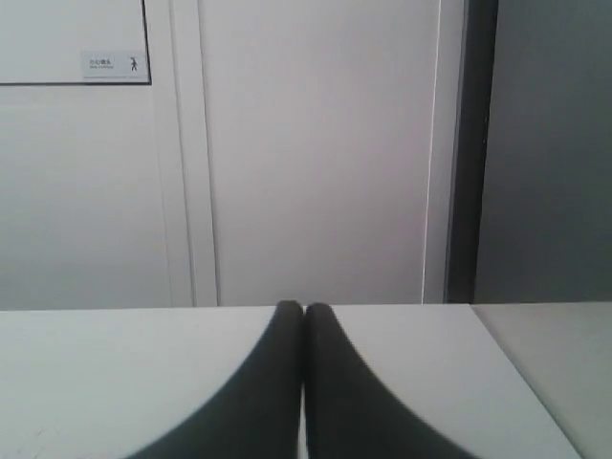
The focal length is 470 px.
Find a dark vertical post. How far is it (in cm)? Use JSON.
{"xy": [469, 143], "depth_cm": 94.1}
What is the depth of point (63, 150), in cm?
98.2
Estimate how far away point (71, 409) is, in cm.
56.2
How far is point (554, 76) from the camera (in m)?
0.78
